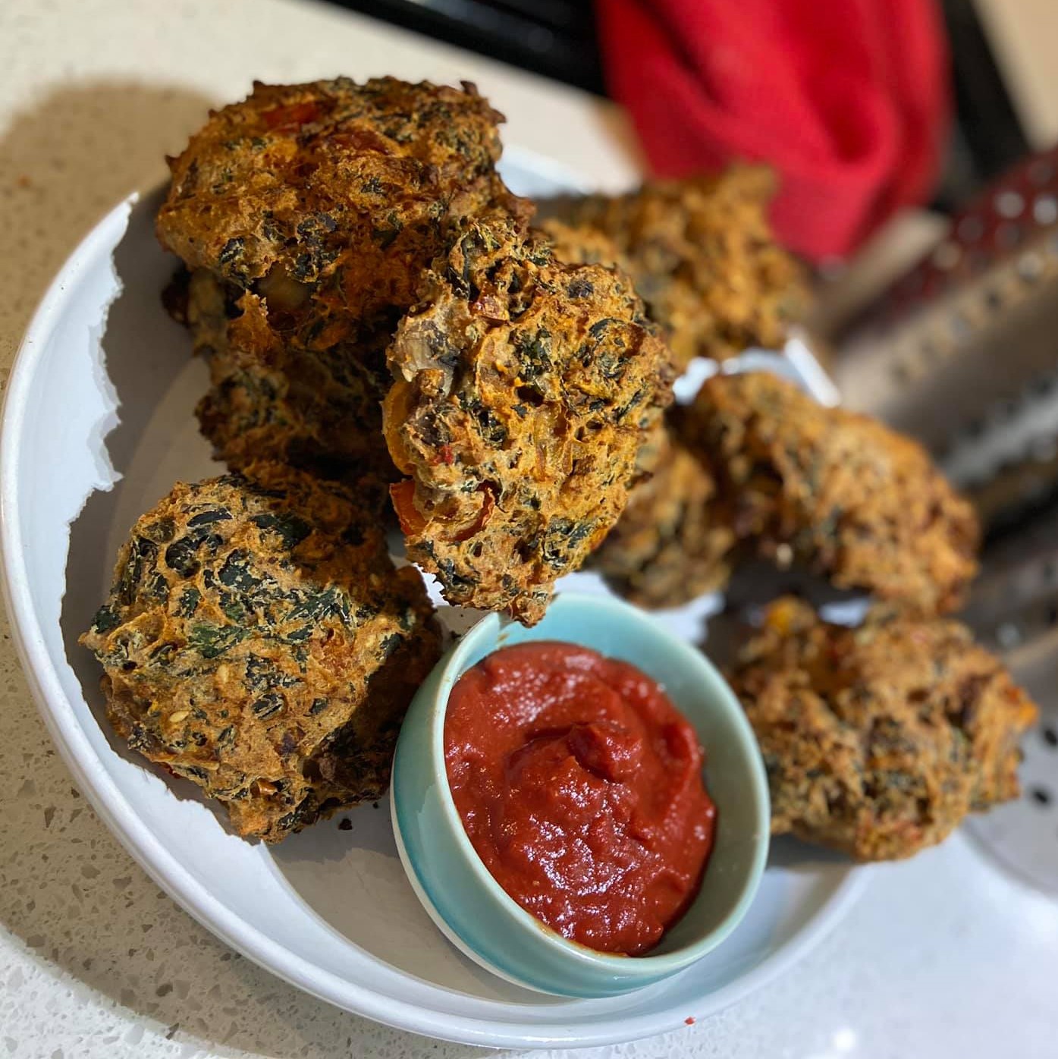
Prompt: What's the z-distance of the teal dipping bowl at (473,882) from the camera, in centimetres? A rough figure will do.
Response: 26 cm

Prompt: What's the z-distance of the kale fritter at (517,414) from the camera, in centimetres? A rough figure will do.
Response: 25 cm

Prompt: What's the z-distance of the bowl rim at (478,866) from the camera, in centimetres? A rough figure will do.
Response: 26 cm

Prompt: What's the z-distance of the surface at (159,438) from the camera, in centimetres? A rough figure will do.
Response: 30 cm

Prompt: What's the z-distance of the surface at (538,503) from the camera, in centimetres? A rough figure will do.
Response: 26 cm

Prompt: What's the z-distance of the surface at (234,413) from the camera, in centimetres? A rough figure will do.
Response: 29 cm

